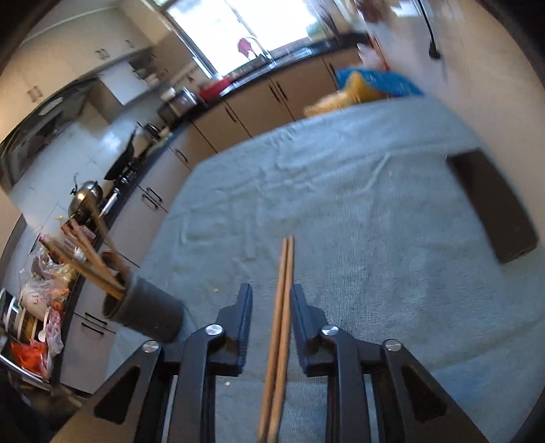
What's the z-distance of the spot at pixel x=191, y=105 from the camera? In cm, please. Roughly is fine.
133 cm
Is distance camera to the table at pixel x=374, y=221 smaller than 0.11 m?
No
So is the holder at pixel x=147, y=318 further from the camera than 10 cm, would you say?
Yes
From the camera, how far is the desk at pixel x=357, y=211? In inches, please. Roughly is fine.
9 in
